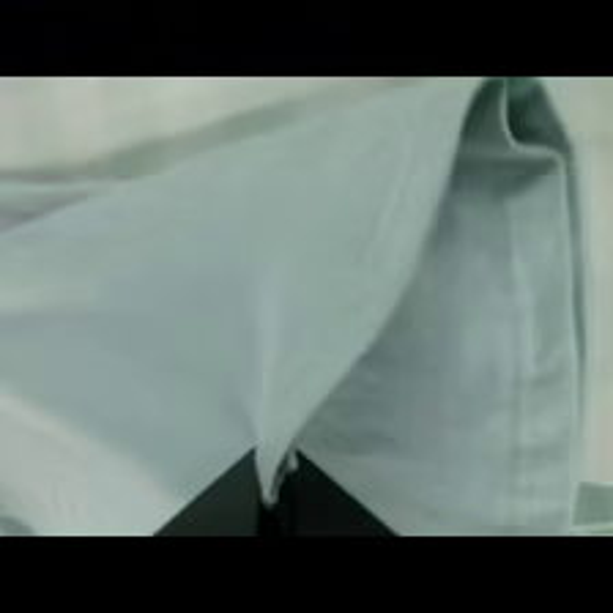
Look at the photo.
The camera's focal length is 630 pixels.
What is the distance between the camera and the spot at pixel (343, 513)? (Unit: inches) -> 5.6 in
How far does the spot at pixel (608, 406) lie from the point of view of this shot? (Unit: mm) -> 239 mm
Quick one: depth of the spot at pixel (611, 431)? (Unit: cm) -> 24.1 cm
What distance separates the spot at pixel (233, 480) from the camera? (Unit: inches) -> 6.4 in
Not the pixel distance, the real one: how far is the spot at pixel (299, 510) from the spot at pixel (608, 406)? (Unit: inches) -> 6.0 in
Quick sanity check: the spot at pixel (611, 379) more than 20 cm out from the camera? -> yep
